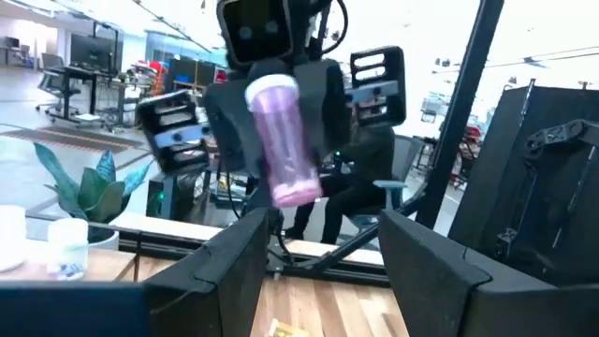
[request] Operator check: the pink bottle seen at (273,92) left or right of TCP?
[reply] Left.
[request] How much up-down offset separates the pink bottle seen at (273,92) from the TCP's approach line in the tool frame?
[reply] Up 4.1 cm.
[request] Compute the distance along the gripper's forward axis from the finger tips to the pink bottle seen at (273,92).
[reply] 5.4 cm.
